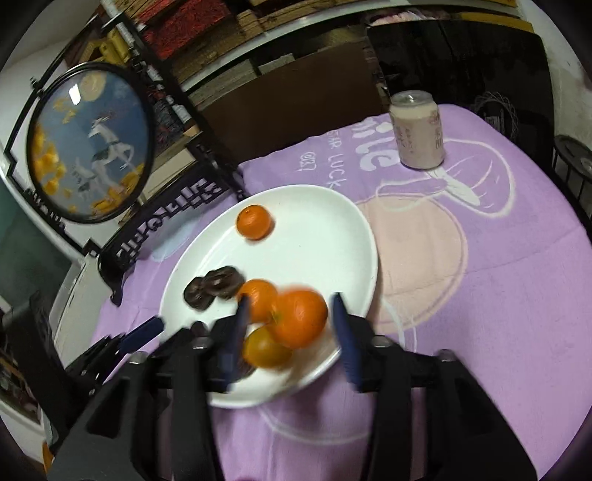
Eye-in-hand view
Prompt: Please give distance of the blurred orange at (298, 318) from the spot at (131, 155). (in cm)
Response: 38.2 centimeters

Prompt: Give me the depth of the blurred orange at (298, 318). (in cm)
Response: 11.5 centimeters

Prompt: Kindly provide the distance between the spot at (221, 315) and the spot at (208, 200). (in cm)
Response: 25.2 centimeters

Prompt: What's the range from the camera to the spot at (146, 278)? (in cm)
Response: 38.2 centimeters

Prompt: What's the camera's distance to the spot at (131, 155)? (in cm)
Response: 29.5 centimeters

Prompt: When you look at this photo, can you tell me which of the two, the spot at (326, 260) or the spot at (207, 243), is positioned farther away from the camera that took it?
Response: the spot at (207, 243)

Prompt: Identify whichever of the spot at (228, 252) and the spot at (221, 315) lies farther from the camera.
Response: the spot at (228, 252)

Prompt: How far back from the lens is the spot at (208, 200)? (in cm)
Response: 40.9 centimeters

